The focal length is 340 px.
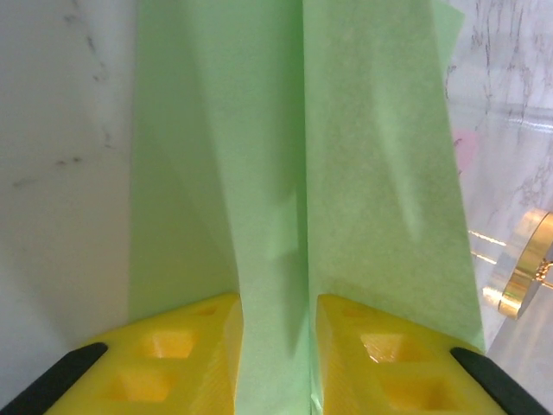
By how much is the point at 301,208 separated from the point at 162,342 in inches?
1.91

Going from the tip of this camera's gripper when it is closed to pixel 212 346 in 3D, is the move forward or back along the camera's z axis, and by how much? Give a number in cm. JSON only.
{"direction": "back", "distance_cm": 3.1}

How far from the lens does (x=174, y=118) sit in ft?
0.201

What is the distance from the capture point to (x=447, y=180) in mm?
68

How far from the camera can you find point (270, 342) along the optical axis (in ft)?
0.353

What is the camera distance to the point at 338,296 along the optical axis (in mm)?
89

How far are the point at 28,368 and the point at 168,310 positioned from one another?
0.027 meters

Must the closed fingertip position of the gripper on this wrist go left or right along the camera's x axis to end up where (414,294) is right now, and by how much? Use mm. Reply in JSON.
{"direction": "right", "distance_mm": 29}

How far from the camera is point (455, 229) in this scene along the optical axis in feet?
0.222

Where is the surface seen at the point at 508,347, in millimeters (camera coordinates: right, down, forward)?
(397, 240, 569)

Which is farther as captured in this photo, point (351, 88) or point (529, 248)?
point (529, 248)

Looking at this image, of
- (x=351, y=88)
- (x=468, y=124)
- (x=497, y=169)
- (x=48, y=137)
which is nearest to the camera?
(x=48, y=137)

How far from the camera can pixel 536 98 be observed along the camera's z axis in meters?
0.210

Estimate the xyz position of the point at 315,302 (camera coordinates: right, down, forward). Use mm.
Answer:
(12, 27, 96)

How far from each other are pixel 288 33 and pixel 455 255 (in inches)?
2.25

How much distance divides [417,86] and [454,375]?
0.054 m

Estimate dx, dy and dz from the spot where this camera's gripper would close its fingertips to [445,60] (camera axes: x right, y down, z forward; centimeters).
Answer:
(5.8, -8.1, 2.2)

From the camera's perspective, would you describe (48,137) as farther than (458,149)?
No

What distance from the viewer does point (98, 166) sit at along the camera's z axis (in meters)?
0.056

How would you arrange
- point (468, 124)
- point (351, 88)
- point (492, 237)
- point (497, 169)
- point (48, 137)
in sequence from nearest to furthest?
1. point (48, 137)
2. point (351, 88)
3. point (468, 124)
4. point (497, 169)
5. point (492, 237)

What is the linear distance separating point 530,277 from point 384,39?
456 mm

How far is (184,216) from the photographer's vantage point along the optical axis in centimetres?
7.0

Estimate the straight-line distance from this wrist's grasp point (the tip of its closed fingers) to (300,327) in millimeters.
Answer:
27

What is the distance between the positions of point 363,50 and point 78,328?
0.079 metres

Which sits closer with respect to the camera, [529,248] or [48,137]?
[48,137]

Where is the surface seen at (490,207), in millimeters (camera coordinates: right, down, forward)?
(148, 1, 230)

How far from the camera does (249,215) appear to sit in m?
0.082
